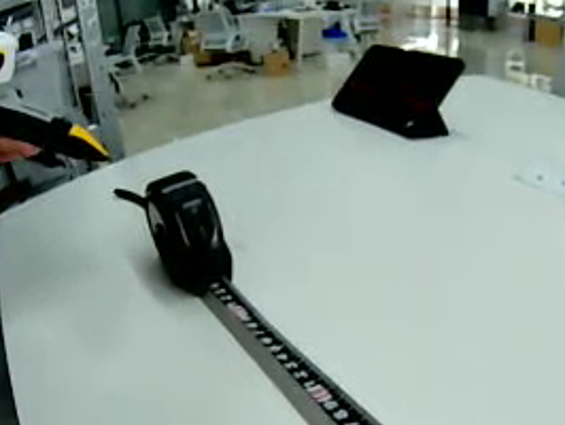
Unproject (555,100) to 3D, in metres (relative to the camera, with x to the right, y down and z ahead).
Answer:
(0.559, -0.256, 0.799)

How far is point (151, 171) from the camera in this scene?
1.943ft

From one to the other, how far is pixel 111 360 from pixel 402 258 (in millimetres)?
242

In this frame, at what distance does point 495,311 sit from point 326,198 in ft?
0.717

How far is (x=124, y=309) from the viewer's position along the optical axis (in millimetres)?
338

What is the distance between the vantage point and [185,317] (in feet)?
1.064

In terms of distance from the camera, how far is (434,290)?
1.061 ft

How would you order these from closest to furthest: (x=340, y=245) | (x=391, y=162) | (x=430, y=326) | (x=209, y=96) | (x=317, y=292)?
(x=430, y=326), (x=317, y=292), (x=340, y=245), (x=391, y=162), (x=209, y=96)

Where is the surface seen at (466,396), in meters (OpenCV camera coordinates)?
(0.110, 0.107, 0.236)

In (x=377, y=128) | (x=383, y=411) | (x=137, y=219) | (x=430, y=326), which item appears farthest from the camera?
(x=377, y=128)

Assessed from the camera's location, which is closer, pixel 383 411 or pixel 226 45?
pixel 383 411

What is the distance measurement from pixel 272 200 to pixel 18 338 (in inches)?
11.18

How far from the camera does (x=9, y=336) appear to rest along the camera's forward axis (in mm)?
322

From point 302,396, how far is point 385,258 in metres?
0.158

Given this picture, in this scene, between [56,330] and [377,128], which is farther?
[377,128]

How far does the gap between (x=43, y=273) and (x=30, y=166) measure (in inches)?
29.83

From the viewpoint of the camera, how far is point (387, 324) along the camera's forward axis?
11.74 inches

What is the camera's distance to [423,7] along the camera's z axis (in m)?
5.246

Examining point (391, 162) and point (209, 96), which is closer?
point (391, 162)

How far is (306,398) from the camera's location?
9.45 inches

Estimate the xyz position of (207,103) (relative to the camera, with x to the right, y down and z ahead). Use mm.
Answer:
(-597, -876, 3471)

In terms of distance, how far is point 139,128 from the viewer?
10.181 ft

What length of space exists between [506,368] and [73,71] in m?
1.325
